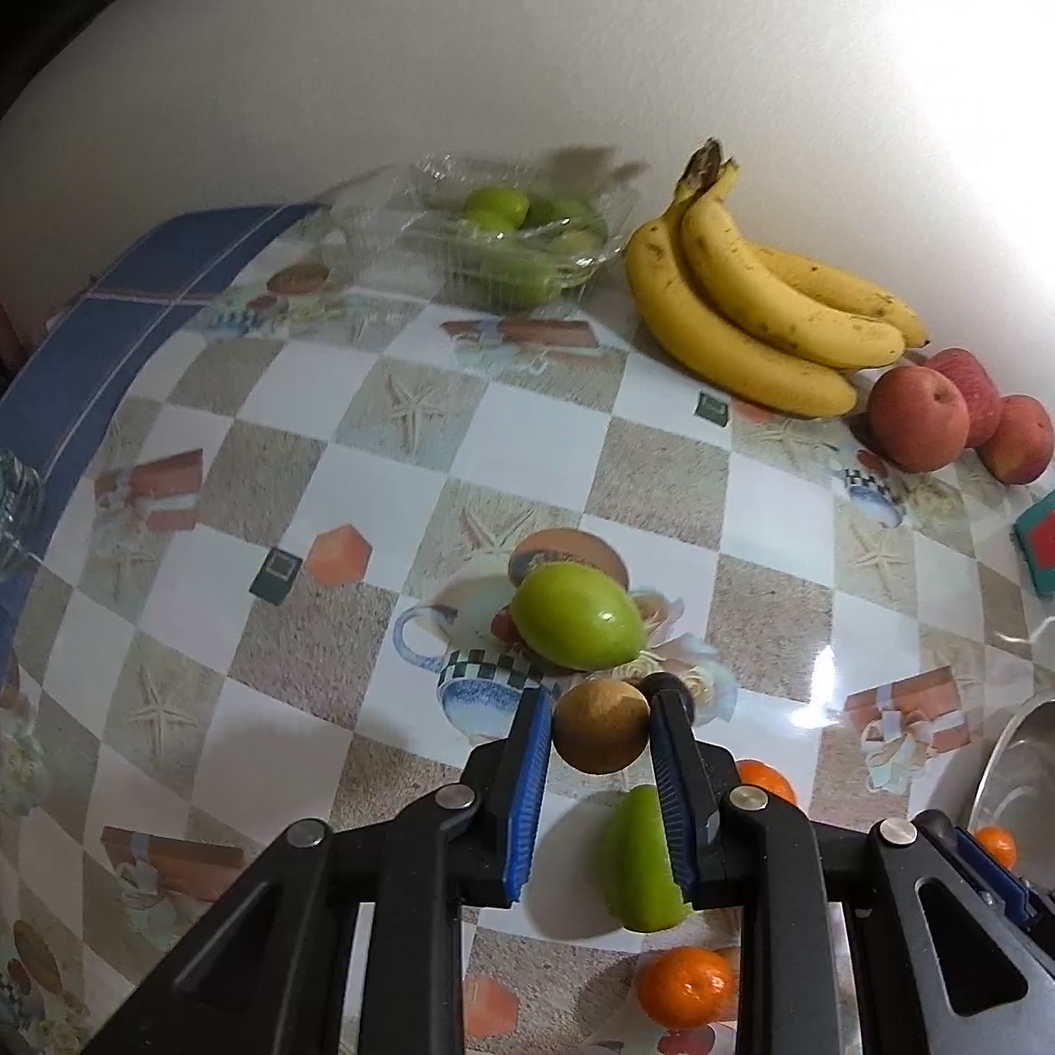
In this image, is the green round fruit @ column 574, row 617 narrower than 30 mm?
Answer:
No.
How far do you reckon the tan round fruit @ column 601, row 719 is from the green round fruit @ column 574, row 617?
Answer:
They're about 60 mm apart.
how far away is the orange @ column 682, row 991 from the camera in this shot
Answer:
Roughly 130 mm from the viewpoint.
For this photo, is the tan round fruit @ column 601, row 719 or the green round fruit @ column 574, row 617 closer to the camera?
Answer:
It looks like the tan round fruit is nearer.
